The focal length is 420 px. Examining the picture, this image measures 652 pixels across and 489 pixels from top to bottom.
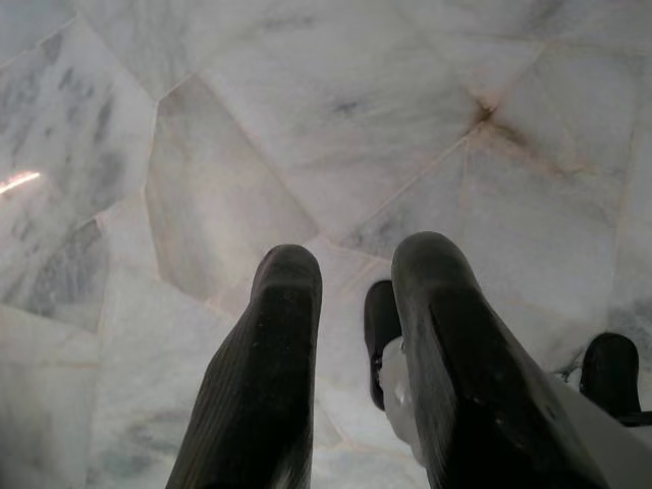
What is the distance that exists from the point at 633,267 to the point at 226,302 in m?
0.64

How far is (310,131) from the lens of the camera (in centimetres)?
66.4

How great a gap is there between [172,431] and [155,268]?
27.3 centimetres

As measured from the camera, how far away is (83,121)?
27.40 inches

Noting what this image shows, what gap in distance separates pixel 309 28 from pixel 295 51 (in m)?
0.04

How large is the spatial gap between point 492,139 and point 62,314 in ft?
2.51

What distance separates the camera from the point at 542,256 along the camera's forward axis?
2.083ft

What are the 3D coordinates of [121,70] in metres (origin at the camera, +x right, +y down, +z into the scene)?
(-0.351, -0.285, 0.693)

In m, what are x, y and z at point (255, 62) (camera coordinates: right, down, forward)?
(-0.122, -0.290, 0.674)

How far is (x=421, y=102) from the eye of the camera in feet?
2.13

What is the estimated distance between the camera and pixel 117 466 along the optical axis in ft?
2.25

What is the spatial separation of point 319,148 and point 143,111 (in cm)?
30.5

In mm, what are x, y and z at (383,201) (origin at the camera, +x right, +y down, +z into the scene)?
(86, -61, 652)

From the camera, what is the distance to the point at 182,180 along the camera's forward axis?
68.0 centimetres

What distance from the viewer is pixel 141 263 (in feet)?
2.24

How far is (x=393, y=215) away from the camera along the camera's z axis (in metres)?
0.65

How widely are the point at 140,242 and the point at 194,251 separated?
9.4 centimetres

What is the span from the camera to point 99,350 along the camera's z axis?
688 mm
